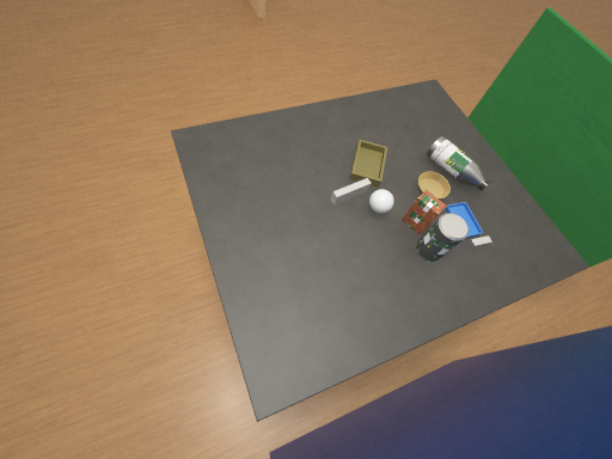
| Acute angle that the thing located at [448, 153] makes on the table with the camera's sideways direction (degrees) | 48 |
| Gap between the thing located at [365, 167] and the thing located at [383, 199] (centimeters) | 3.4 |
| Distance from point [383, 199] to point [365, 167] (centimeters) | 14.2 |
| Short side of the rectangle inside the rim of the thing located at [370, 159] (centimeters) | 6.8 |
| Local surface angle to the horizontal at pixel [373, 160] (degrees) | 1 |
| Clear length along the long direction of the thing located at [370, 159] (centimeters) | 11.1 |
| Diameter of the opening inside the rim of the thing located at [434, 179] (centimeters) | 8.4 |
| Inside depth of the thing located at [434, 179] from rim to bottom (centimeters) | 1.8 |
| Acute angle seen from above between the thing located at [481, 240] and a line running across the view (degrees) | 15 |
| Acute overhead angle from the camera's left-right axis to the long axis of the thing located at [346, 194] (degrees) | 29 |
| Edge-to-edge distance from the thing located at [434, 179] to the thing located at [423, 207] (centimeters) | 6.1 |
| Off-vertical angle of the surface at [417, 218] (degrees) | 0 |
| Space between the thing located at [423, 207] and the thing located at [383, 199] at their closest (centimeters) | 3.6 |
